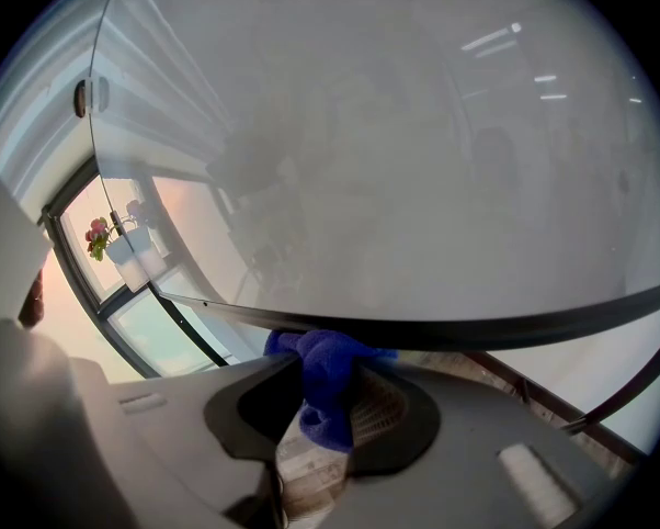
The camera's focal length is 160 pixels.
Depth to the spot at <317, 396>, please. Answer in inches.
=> Around 3.4 in.
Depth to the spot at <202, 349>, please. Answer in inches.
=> Around 20.7 in.
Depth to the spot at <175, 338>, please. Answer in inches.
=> Around 34.8 in.
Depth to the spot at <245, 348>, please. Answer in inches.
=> Around 31.8 in.
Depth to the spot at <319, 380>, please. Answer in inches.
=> Around 3.4 in.
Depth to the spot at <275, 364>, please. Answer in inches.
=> Around 3.0 in.
